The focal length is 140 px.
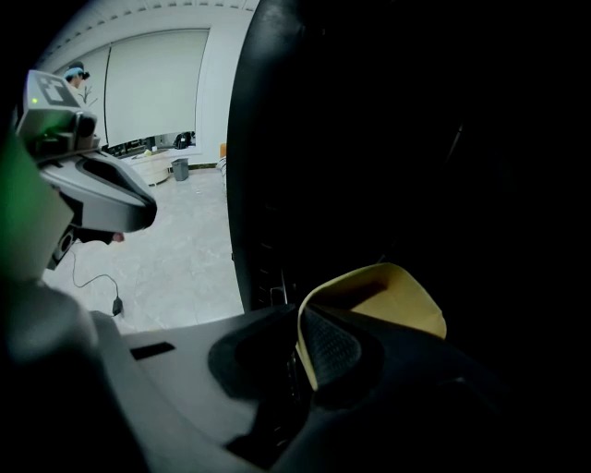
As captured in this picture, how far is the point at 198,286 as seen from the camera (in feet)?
2.255

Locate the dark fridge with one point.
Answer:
(388, 130)

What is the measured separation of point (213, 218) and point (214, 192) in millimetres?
566

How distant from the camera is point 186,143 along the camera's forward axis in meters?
1.721

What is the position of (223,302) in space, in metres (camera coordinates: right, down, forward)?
(-0.410, 0.375, 0.670)

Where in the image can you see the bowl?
(388, 289)

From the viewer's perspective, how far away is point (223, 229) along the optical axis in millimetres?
1093

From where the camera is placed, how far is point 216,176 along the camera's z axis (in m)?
1.871

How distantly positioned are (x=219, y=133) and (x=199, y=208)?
145.6 cm

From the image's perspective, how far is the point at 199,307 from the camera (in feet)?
1.992

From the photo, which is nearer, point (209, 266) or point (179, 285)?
point (179, 285)

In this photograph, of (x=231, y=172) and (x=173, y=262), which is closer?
(x=231, y=172)

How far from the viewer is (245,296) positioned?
1.080ft

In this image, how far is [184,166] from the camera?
1538 millimetres

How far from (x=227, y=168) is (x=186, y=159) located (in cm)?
233.2

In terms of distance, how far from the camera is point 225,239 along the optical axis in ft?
3.321

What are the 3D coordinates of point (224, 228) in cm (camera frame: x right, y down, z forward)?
(-62.4, -5.0, 110.0)

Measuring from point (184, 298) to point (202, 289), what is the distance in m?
0.119

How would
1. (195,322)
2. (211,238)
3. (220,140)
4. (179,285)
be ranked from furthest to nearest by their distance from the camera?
(220,140)
(211,238)
(179,285)
(195,322)
